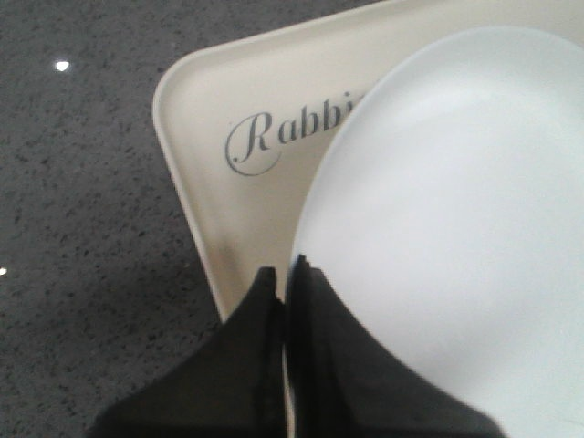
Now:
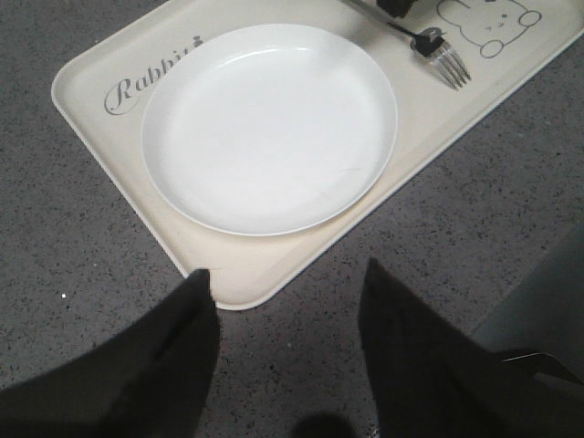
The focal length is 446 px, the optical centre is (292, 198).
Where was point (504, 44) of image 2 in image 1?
out of view
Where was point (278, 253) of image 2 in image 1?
out of view
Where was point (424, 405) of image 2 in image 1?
on the gripper
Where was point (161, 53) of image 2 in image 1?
[327, 89]
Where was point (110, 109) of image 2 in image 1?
[233, 159]
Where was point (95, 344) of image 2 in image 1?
out of view
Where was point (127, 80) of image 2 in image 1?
[267, 116]
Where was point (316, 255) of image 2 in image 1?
out of view
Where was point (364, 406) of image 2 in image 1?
out of view
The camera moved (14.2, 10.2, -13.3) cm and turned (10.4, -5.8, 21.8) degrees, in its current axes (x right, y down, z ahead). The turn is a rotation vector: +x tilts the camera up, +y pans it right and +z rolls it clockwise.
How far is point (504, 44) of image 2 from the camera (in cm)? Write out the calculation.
Match in image 1: out of view, so can't triangulate
Estimated depth ≈ 35.8 cm
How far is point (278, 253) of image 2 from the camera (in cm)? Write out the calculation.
Match in image 1: out of view, so can't triangulate
Estimated depth ≈ 29.5 cm
